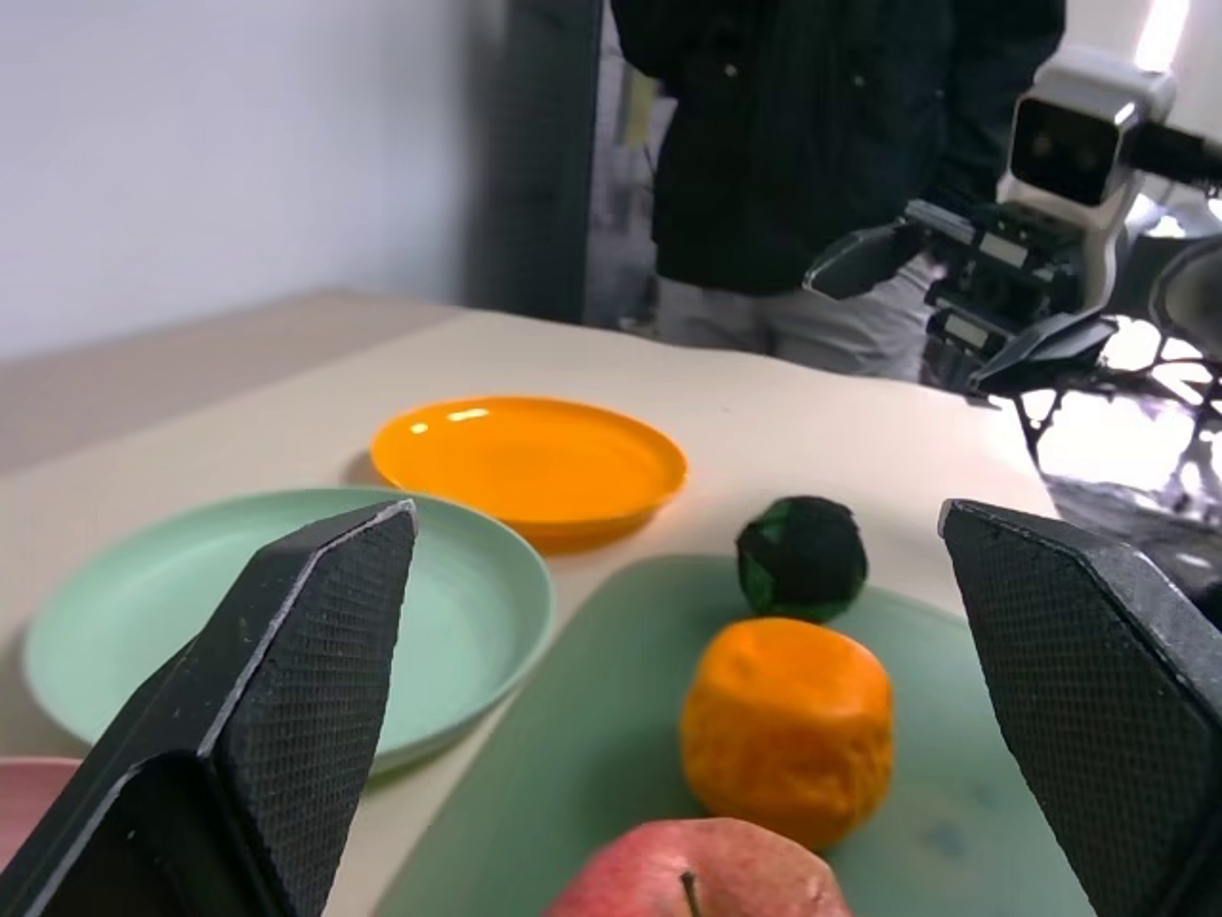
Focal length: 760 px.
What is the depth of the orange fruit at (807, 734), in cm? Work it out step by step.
Actual size ≈ 6.6 cm
Edges: (690, 691), (893, 766)
Size in pixels = √((893 − 690)² + (766 − 691)²) = 216 px
Distance = focal length × actual size / size in pixels = 760 × 6.6 / 216 = 23.2 cm
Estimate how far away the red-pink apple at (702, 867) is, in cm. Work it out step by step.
Actual size ≈ 5.3 cm
Edges: (585, 867), (829, 867)
Size in pixels = 829 − 585 = 244 px
Distance = focal length × actual size / size in pixels = 760 × 5.3 / 244 = 16.5 cm
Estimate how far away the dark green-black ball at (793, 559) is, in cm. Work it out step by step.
Actual size ≈ 5.5 cm
Edges: (737, 559), (865, 559)
Size in pixels = 865 − 737 = 128 px
Distance = focal length × actual size / size in pixels = 760 × 5.5 / 128 = 32.7 cm
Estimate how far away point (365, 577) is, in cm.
8.4
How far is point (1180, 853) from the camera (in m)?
0.062
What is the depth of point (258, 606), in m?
0.068
